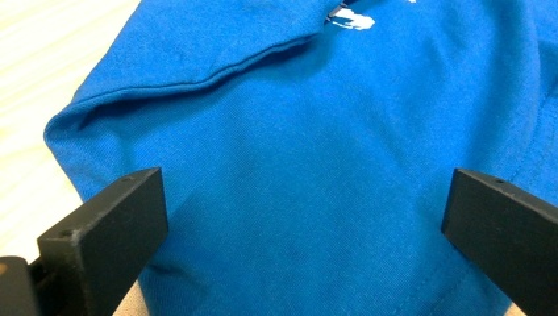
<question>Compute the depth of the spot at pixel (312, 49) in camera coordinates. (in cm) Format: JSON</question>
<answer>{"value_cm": 11.8}</answer>
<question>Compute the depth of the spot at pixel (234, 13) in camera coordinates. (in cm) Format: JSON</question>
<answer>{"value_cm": 12.2}</answer>
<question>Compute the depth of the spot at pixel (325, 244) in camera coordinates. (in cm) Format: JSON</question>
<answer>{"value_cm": 8.4}</answer>
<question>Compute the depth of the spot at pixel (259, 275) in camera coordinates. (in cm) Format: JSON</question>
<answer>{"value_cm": 8.1}</answer>
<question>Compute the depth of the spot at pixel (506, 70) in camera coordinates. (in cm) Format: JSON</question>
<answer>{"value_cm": 10.9}</answer>
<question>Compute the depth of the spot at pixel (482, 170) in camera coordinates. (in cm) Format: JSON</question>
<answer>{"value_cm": 9.3}</answer>
